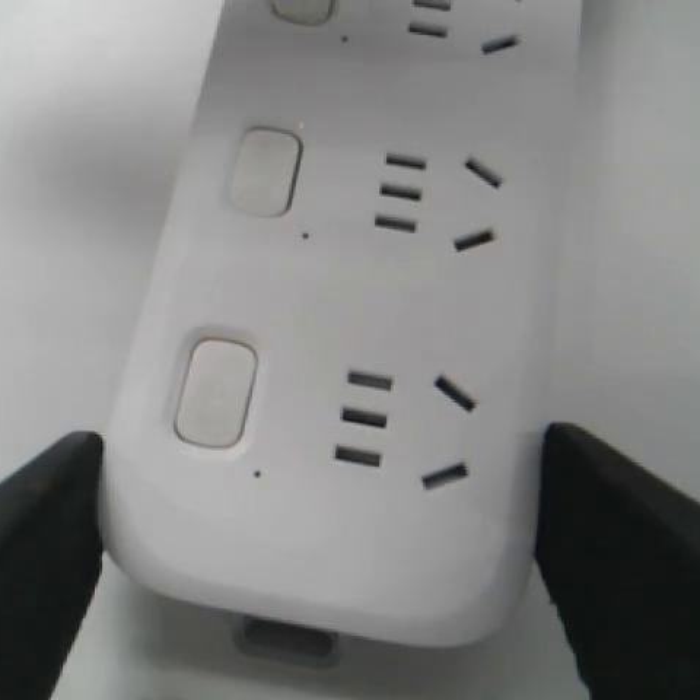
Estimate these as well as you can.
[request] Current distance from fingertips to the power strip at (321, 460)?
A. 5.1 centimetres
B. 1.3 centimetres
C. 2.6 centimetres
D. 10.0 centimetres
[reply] B
